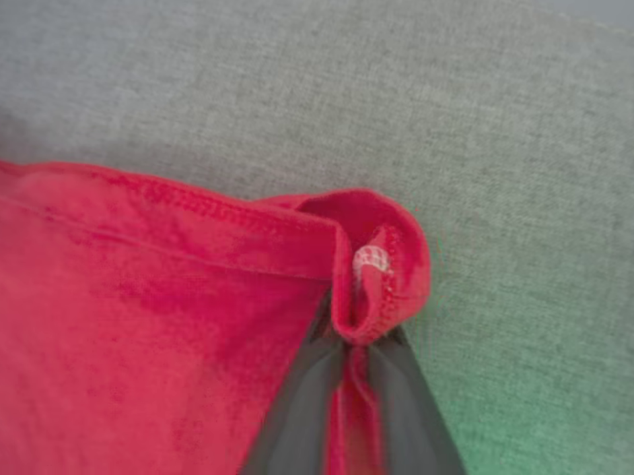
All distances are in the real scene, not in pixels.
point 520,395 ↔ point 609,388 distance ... 3 centimeters.
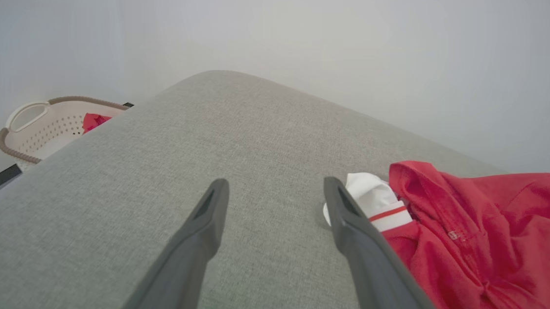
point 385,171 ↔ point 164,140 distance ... 26 centimeters.
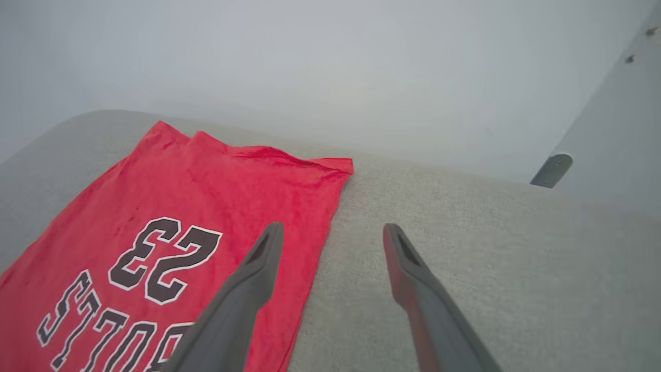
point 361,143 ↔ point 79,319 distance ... 49 centimeters.
